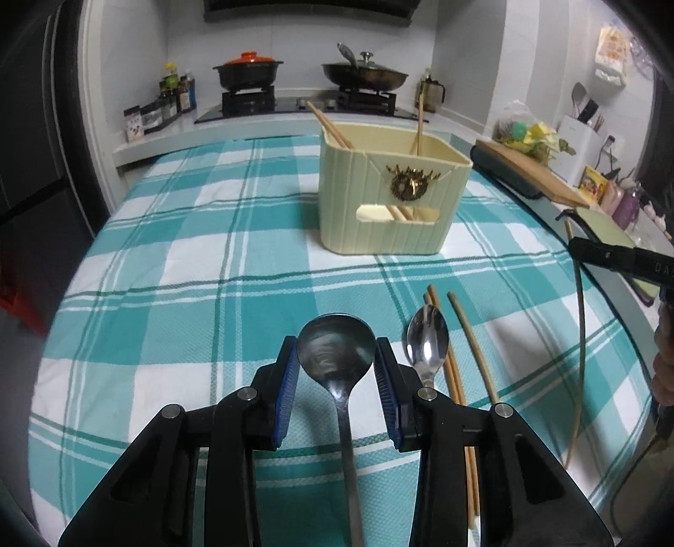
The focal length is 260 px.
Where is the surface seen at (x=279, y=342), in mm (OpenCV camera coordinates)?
(-47, 54, 211)

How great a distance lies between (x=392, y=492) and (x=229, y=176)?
0.504 metres

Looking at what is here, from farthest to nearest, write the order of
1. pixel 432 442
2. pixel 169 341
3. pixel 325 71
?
pixel 325 71 → pixel 169 341 → pixel 432 442

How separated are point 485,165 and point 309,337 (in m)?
0.669

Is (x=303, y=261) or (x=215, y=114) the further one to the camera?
(x=215, y=114)

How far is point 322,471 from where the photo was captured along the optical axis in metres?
0.141

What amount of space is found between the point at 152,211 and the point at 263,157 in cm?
26.1

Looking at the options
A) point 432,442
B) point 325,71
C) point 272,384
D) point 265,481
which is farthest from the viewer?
point 325,71

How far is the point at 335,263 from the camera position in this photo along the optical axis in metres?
0.283

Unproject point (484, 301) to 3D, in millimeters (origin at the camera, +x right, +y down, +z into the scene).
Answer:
(171, 26, 260)

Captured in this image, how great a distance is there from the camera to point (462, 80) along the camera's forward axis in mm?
753

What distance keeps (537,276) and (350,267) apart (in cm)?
28.4

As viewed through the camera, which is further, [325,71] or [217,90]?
[217,90]

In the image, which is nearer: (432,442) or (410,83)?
(432,442)

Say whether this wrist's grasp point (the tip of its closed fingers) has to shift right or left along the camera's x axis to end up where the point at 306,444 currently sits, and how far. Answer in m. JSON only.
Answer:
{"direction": "left", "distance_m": 0.020}

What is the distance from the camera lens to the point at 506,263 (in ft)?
1.027

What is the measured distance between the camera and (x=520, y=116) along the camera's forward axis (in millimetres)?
616

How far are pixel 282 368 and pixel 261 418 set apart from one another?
2.4 cm

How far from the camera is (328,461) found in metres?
0.146

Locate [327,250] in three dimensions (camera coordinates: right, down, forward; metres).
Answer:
(-0.008, -0.033, 0.299)

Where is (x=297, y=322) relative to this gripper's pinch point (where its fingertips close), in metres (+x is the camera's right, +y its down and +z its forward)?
(-0.033, 0.004, 0.098)

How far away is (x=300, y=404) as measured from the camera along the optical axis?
0.577 feet

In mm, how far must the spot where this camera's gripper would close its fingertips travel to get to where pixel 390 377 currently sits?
51

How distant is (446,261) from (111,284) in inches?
16.49

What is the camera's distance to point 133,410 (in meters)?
0.145

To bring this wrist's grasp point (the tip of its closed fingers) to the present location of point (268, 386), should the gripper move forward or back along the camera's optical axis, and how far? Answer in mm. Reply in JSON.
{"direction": "back", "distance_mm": 50}

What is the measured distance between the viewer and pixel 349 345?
118 mm
